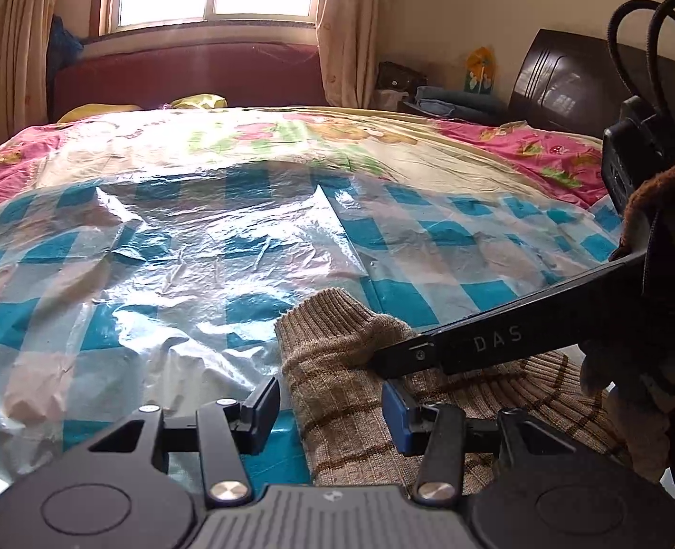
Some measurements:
Measured from the camera, the plastic-covered bed @ [163, 268] is 29.0 cm away.
As the crow flies, the plastic-covered bed @ [163, 268] to the spot at [537, 78] is 158.3 cm.
Seen from the camera, the spot at [365, 396] lies at a depth of 17.7 cm.
From where the picture was taken, the spot at [208, 202] is about 38.8 cm away.
Comparing how far the spot at [214, 142] and the spot at [171, 441] are from the camera, the nearer is the spot at [171, 441].
The camera sees the spot at [59, 364] at a depth of 18.2 cm.
The distance between the camera and the spot at [514, 104] comes out to 129.2 cm.
